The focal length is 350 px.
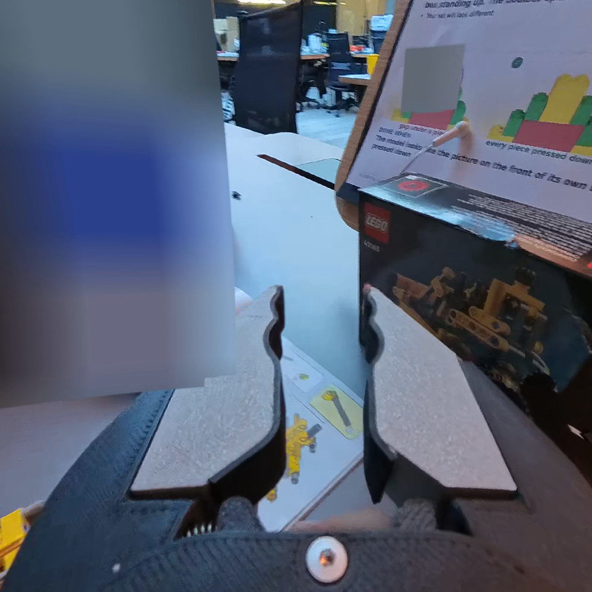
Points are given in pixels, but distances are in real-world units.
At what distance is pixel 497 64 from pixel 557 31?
0.034m

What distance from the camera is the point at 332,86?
5.077 meters

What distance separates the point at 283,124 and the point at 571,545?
5.067ft

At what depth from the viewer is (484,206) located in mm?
164

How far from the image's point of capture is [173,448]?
2.77 inches

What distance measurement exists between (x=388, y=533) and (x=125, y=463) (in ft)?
0.166

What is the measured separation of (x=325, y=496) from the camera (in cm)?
17.5

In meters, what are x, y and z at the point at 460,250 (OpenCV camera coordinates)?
(0.078, -0.021, 0.158)

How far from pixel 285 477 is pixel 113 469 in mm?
139

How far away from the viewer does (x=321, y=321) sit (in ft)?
0.973

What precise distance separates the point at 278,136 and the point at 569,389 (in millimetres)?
890

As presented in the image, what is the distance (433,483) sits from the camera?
0.059 m

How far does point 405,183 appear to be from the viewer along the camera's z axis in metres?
0.203

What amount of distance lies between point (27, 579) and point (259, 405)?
0.045 meters

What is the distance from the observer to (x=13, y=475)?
203 millimetres

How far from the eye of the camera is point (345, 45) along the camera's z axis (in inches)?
192.25

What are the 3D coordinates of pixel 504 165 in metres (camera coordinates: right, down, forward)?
(0.140, -0.086, 0.226)

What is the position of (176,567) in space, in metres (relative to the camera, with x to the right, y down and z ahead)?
(-0.017, 0.039, 0.048)
